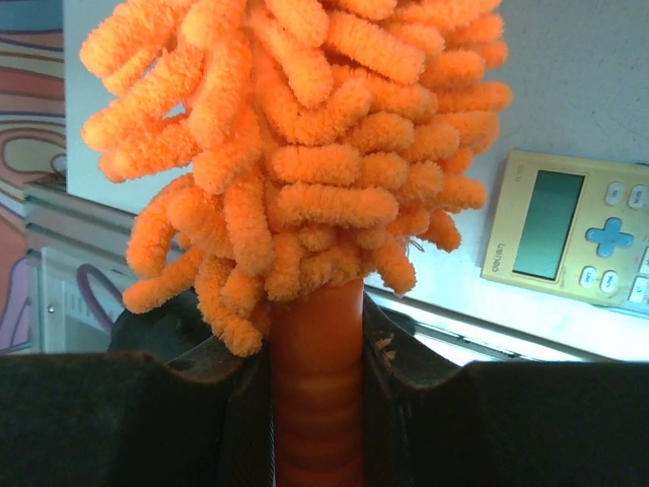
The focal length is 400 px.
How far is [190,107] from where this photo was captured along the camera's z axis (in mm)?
78

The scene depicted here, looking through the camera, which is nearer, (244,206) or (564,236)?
(244,206)

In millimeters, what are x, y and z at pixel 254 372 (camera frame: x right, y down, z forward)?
(-14, 25, 79)

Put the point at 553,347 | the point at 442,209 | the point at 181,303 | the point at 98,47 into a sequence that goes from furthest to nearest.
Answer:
the point at 553,347
the point at 181,303
the point at 442,209
the point at 98,47

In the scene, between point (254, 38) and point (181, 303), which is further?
point (181, 303)

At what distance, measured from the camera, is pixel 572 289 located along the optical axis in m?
0.223

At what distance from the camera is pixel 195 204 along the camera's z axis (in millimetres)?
76

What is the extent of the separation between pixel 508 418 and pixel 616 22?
0.833 feet

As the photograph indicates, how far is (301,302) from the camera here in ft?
0.294

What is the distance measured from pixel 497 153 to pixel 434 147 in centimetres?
17.9

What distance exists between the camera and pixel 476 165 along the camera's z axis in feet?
0.798

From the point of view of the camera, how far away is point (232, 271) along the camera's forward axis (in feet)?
0.275

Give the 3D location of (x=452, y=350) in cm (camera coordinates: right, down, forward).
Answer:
(8.9, 7.0, 27.5)

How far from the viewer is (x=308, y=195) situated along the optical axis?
0.077 m

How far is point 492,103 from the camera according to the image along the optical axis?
3.59 inches

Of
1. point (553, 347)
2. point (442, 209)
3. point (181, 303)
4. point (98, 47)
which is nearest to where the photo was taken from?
point (98, 47)

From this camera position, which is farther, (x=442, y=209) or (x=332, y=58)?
(x=442, y=209)

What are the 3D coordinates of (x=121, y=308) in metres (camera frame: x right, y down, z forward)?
(-0.197, 0.059, 0.388)

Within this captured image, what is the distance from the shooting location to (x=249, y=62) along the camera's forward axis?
0.246 ft

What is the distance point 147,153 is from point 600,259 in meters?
0.230

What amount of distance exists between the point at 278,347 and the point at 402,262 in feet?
0.116

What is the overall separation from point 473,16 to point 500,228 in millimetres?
172

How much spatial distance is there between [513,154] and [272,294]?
192 millimetres
